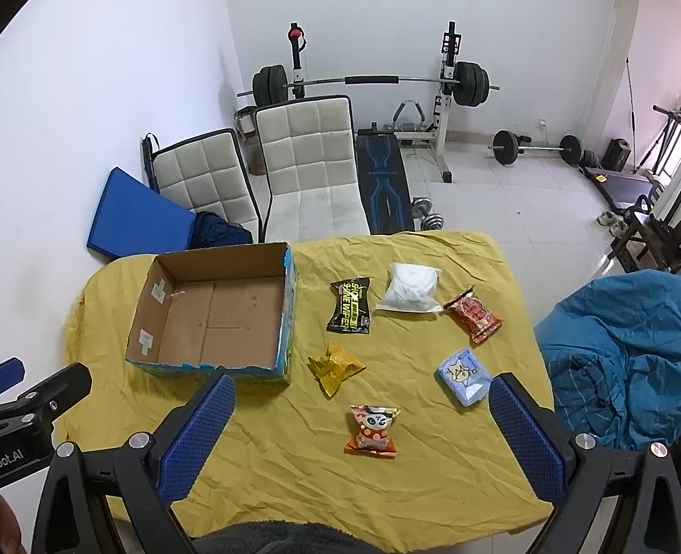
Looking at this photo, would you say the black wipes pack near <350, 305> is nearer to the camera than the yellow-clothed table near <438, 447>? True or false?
false
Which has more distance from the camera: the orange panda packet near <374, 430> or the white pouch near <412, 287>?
the white pouch
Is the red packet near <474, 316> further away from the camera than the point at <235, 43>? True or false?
false
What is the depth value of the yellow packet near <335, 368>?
50.6 centimeters
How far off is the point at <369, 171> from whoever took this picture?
172.7 centimeters
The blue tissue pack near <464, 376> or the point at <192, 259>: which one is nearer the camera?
the blue tissue pack near <464, 376>
